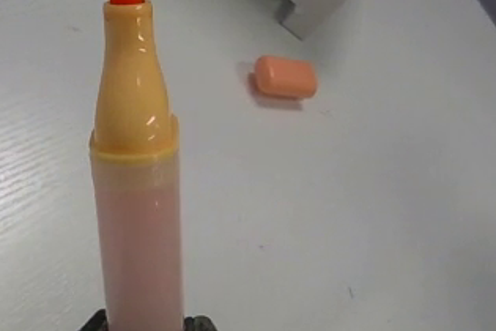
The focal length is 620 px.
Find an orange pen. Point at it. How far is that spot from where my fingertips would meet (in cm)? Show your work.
Where the fingertips would meet: at (153, 325), depth ≈ 14.9 cm
Orange pen: at (136, 137), depth ≈ 9.9 cm
Forward = object depth - fingertip depth = 9.9 - 14.9 = -5.0 cm
Right of the fingertips ≈ -0.1 cm
Down from the fingertips ≈ -3.5 cm
Distance = sqrt(forward^2 + right^2 + down^2) = sqrt((-5.0)^2 + (-0.1)^2 + (-3.5)^2) = 6.1 cm
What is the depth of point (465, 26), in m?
0.551
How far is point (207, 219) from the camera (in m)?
0.327
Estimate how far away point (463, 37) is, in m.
0.542
